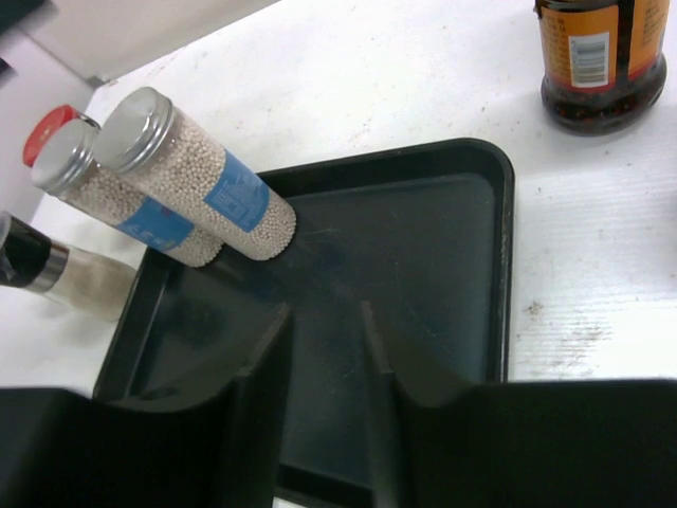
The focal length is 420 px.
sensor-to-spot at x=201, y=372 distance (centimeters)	8.6
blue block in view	no
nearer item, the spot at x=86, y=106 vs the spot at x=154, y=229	spot at x=154, y=229
